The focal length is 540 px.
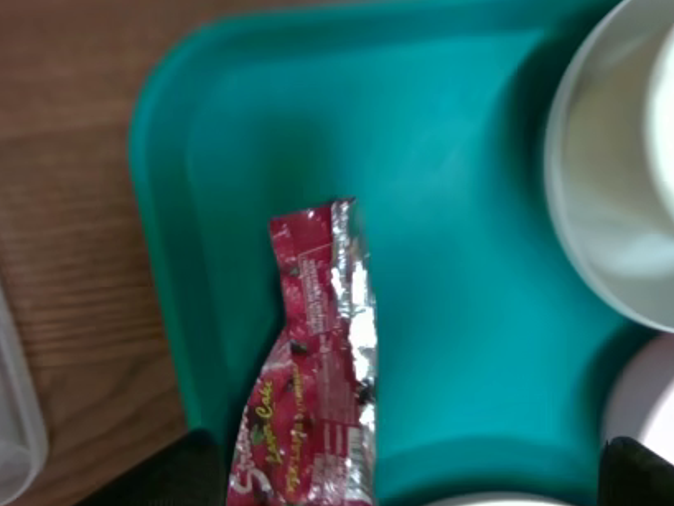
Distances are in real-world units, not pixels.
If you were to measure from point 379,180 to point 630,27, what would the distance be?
10.0 cm

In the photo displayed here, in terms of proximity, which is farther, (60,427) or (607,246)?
(60,427)

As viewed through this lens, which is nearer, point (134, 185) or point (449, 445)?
point (134, 185)

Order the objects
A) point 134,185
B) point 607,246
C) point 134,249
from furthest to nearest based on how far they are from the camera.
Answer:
point 134,249 > point 134,185 > point 607,246

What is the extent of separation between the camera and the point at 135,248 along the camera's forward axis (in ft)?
0.716

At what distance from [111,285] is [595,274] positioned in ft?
0.591

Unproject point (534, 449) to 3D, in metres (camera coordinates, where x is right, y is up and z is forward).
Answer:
(0.088, -0.087, 0.225)

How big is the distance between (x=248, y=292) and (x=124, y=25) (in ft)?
0.349

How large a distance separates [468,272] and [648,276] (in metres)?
0.068

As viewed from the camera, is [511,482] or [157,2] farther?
[511,482]

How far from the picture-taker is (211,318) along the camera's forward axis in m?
0.216

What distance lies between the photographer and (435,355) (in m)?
0.220

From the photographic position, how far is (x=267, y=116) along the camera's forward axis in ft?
0.680

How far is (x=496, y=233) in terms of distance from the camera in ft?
0.695

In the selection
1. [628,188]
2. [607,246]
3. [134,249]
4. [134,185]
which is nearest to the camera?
[628,188]

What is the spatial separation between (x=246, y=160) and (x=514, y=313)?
12.4 centimetres

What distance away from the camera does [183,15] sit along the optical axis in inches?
8.08

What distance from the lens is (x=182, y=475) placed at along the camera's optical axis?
8.2 centimetres

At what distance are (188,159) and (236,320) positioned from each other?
0.064 meters

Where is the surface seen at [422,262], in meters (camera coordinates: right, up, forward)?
(0.035, -0.004, 0.214)

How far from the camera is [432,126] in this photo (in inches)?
8.12

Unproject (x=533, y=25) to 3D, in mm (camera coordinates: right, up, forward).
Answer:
(75, 87, 198)

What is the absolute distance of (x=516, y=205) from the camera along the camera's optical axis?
210mm
